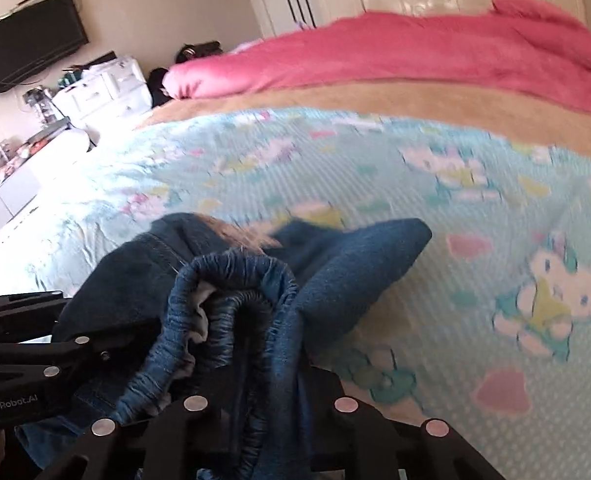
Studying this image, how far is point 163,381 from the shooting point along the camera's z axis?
0.10 metres

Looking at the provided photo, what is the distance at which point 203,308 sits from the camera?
11.3cm

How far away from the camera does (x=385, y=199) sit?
25.7cm

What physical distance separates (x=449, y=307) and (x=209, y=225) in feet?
0.52

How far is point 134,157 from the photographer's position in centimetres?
57.3

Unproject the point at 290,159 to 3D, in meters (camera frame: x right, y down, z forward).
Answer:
(-0.006, -0.098, 0.358)

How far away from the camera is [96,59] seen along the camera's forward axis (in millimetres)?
1340

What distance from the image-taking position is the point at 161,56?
193.0 centimetres

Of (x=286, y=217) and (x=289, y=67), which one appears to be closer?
(x=286, y=217)

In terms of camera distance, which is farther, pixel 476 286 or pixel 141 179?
pixel 141 179

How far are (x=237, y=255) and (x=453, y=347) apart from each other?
0.406 feet

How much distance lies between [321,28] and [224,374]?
1.13 metres

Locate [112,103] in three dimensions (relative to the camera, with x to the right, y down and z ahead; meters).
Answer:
(-1.054, -0.848, 1.412)

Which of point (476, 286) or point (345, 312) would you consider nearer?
point (345, 312)

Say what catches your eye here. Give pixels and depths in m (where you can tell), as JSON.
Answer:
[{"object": "light blue cartoon-cat sheet", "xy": [469, 224], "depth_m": 0.215}, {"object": "wall TV", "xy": [28, 52]}, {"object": "pants", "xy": [351, 263], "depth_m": 0.126}, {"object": "pink duvet", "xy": [445, 52], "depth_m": 0.532}]

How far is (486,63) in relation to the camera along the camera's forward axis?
1.643 ft

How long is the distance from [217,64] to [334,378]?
3.129ft

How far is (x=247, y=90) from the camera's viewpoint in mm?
761
